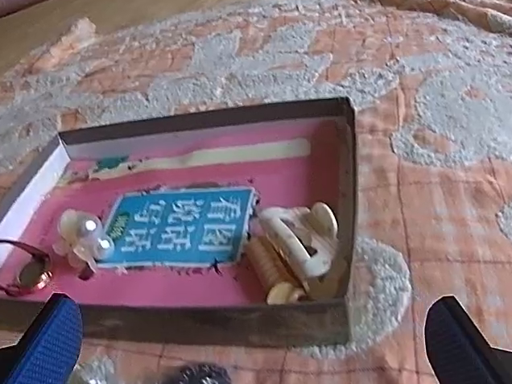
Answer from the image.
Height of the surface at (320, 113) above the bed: 2.0 cm
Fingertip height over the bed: 13.4 cm
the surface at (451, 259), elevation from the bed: 0.0 cm
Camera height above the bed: 23.6 cm
